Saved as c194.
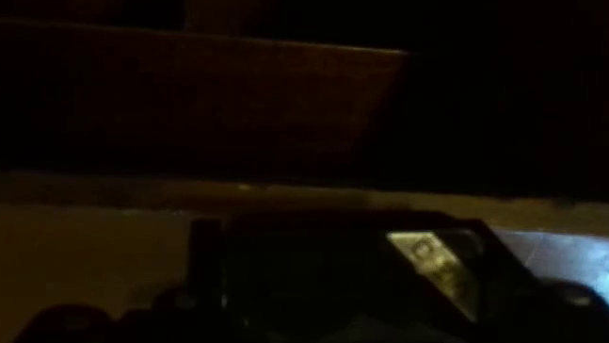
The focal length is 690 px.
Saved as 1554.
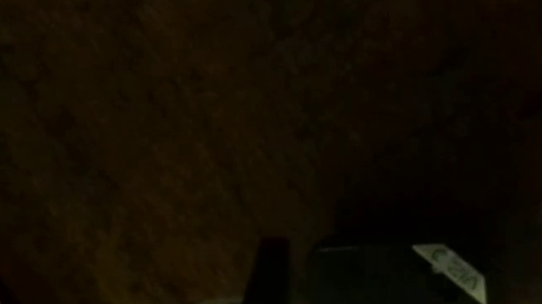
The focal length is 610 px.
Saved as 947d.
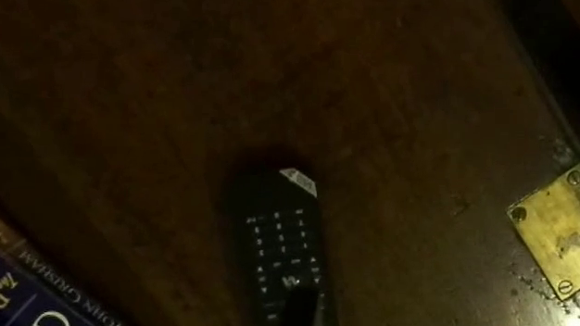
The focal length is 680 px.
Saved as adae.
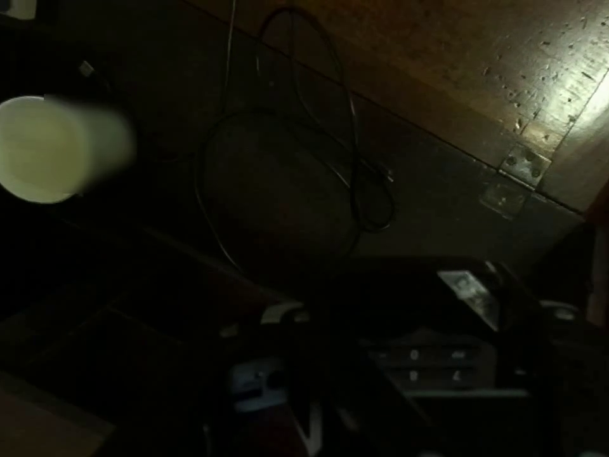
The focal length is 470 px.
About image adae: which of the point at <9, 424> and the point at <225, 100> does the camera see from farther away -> The point at <225, 100>.
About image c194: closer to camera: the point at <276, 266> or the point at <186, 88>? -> The point at <276, 266>.
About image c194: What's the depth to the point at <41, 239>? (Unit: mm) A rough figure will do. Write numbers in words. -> One hundred seventy-seven millimetres.
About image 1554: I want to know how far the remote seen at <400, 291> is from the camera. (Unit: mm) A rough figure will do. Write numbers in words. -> One hundred seventy-seven millimetres.
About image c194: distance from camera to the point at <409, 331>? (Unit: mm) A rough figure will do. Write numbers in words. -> One hundred forty-two millimetres.
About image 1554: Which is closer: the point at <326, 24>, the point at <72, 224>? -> The point at <326, 24>.
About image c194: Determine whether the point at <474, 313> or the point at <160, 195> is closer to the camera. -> The point at <474, 313>.
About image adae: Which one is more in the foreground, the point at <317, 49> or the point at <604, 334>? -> The point at <604, 334>.
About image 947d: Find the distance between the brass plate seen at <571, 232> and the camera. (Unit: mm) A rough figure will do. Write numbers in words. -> Four hundred forty-eight millimetres.
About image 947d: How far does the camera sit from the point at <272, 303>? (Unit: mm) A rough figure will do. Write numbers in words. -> Four hundred thirty-nine millimetres.
